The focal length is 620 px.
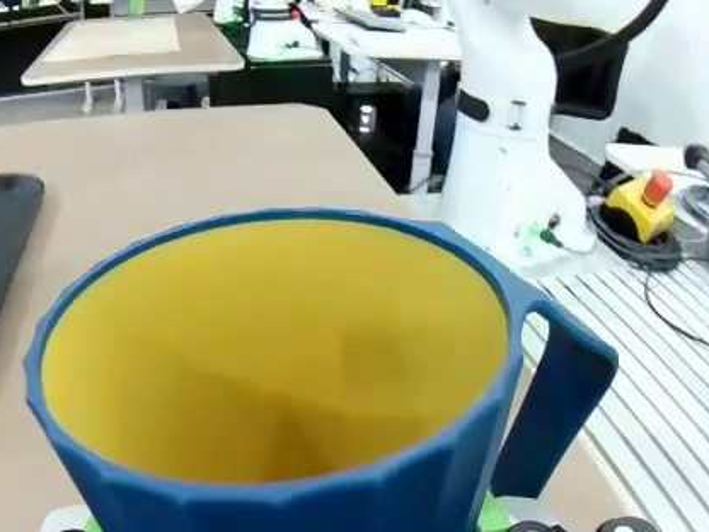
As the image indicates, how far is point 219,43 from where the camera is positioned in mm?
1791

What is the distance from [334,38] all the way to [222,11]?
2.371 feet

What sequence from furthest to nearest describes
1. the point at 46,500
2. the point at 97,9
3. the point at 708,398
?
the point at 97,9
the point at 708,398
the point at 46,500

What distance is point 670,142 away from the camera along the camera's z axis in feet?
8.494

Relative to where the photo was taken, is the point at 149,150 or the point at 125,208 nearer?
the point at 125,208

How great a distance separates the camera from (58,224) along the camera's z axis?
468 millimetres

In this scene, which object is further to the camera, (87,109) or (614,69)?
(87,109)

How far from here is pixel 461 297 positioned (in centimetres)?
11.1

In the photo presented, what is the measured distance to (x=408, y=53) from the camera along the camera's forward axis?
1.765m

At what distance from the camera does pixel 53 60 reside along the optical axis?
157.0 cm

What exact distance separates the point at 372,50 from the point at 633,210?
43.70 inches

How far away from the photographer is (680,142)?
8.313 ft

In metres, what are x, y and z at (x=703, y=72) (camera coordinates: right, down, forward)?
(1.539, -0.842, 2.319)

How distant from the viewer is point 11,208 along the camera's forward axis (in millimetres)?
482

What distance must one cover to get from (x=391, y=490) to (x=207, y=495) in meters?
0.020

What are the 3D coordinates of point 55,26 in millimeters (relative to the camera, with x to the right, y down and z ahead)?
(-1883, -1564, 3435)

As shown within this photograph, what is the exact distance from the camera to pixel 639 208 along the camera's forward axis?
0.814 meters

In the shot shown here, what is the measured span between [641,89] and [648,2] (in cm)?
237.1

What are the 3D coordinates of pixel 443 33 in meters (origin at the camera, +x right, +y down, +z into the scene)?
(0.336, -0.839, 2.120)

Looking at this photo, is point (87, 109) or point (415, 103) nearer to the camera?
point (415, 103)

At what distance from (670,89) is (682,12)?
0.366 metres

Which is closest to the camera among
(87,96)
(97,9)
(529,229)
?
(529,229)

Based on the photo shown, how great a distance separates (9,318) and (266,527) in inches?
14.10
